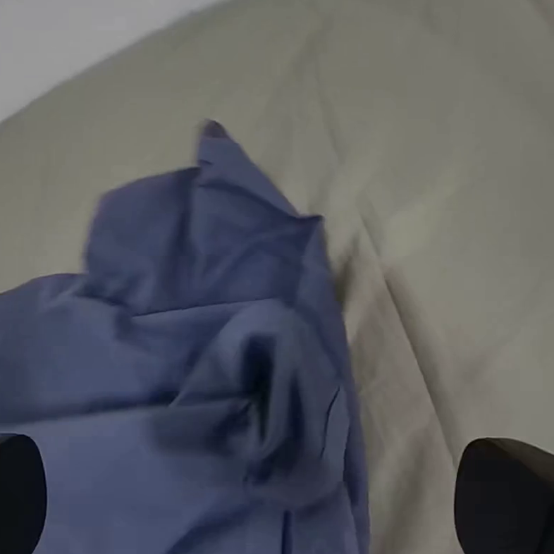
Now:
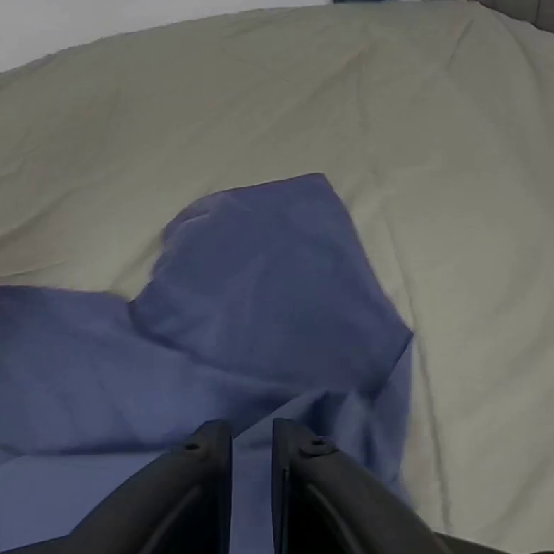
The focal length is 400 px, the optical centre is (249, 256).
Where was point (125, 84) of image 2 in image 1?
[57, 154]
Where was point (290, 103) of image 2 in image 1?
[239, 133]
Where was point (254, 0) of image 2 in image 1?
[185, 2]
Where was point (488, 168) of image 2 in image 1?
[523, 163]
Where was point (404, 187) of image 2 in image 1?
[415, 232]
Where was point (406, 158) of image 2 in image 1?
[408, 180]
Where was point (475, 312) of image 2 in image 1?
[547, 423]
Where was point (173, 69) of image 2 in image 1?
[104, 120]
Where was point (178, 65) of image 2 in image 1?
[110, 113]
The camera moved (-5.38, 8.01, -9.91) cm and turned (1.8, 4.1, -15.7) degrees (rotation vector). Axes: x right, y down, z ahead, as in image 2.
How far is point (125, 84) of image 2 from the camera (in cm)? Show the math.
Match in image 1: (57, 154)
Lens distortion: too large to triangulate
Depth ≈ 58.9 cm
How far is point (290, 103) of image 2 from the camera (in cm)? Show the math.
Match in image 1: (239, 133)
Lens distortion: too large to triangulate
Depth ≈ 45.8 cm
